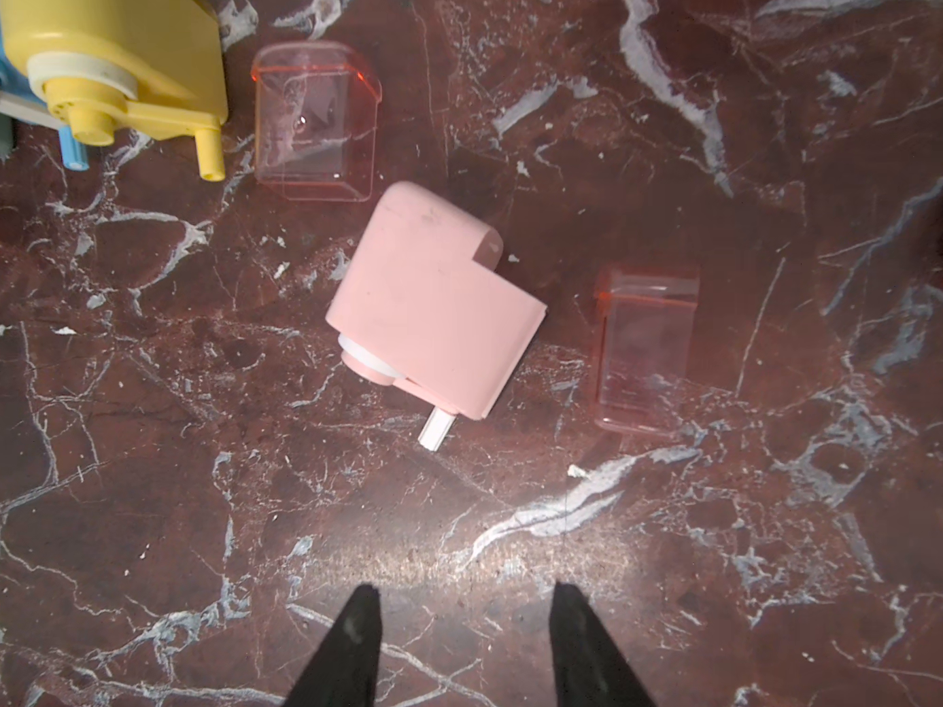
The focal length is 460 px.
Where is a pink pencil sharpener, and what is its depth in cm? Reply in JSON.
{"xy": [436, 305], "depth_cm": 17.5}
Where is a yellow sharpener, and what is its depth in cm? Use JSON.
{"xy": [105, 37], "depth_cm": 17.8}
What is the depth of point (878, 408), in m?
0.198
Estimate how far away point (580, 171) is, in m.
0.217
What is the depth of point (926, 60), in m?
0.191
